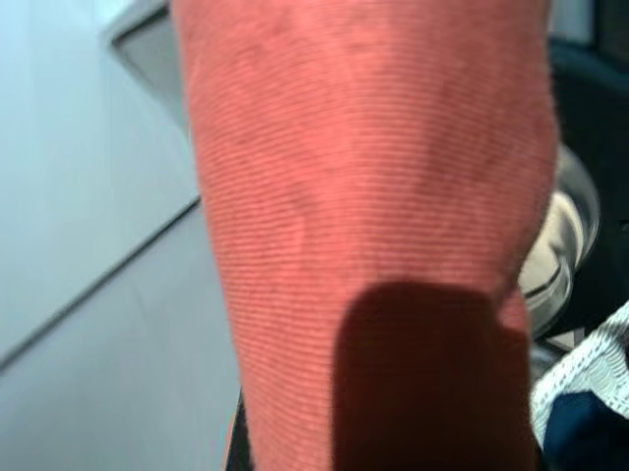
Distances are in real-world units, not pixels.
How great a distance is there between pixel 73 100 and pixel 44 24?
0.254m

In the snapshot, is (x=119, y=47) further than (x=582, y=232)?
Yes

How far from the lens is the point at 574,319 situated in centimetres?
46.7

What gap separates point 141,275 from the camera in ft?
5.449

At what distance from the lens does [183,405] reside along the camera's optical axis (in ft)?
3.397

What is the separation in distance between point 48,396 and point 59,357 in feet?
0.605

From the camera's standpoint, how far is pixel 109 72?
1.466 m

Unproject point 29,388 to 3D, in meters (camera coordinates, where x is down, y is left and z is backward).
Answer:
(0.558, 1.077, -1.442)

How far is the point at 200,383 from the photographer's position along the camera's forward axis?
106.4 cm

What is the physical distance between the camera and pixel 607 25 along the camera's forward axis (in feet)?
1.028

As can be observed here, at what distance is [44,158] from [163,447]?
1178 mm

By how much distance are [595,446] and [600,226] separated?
0.200 metres

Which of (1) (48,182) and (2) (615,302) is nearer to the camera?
(2) (615,302)

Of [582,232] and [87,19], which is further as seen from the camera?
[87,19]

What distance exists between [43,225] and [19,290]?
30.8 centimetres

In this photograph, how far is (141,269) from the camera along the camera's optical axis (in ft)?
5.569

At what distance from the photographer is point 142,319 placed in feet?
4.644

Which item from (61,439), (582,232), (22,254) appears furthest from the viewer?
(22,254)

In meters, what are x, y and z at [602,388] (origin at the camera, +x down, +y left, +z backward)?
(0.137, -0.269, -0.355)

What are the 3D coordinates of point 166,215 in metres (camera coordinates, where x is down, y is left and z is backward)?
(-0.124, 0.699, -1.826)

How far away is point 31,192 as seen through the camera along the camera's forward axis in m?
1.482

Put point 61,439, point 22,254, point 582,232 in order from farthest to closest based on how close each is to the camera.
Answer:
point 22,254, point 61,439, point 582,232

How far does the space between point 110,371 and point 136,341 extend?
0.393 feet
